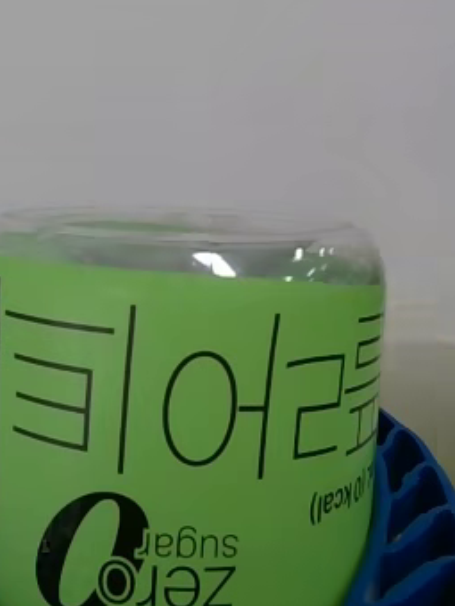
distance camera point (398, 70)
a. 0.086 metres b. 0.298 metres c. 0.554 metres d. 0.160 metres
c. 0.554 metres
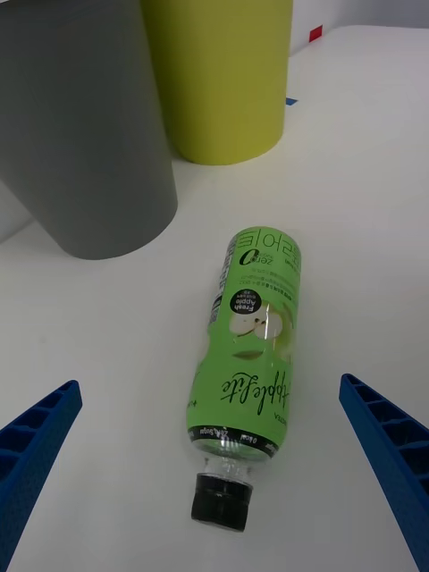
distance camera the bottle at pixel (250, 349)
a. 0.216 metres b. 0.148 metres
a. 0.216 metres
